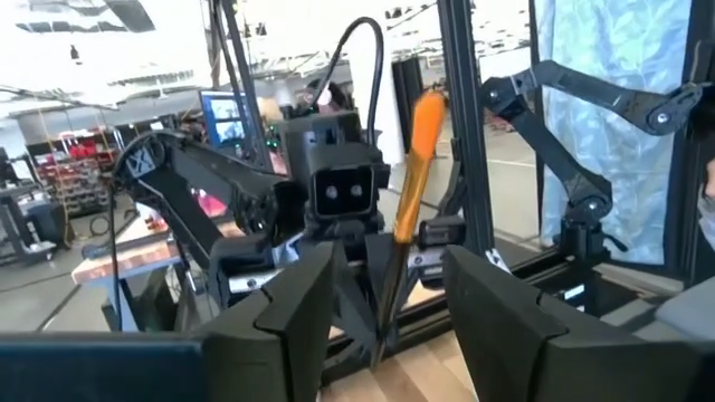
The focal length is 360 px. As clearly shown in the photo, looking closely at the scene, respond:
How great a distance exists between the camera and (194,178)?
0.43 m

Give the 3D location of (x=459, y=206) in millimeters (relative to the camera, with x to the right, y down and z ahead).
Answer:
(147, 3, 533)

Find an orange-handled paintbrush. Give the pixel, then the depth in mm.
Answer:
(408, 212), 125 mm

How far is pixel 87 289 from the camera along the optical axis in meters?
3.35

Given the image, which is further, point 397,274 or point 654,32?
point 654,32

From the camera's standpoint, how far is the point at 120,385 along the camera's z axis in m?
0.04

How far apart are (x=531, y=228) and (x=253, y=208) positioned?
2839 mm

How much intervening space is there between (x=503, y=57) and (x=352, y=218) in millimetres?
5928

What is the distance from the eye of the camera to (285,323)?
0.06 metres

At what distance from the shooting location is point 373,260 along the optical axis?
23.6 cm

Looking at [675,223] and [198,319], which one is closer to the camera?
[675,223]

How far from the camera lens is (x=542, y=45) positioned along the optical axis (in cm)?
212.2

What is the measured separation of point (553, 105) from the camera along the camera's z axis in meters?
2.13

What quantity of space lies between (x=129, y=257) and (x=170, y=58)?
4243 mm

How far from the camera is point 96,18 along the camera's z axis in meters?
4.19

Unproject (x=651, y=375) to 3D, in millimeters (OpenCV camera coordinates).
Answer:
(33, 19, 40)

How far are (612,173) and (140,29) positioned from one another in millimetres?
5136
